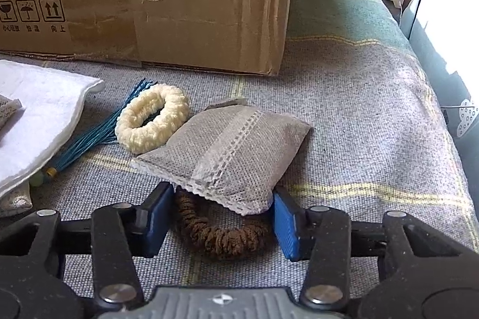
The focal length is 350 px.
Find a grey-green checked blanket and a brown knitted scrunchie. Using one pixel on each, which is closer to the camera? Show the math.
Grey-green checked blanket: pixel (378, 150), depth ≈ 18.6 cm
Brown knitted scrunchie: pixel (222, 243), depth ≈ 13.6 cm
Compare the depths: 13.6 < 18.6
Closer: brown knitted scrunchie
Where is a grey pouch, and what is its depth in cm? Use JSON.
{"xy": [229, 154], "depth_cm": 15.8}
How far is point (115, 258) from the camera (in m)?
0.074
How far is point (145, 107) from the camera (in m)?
0.198
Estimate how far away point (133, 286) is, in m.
0.064
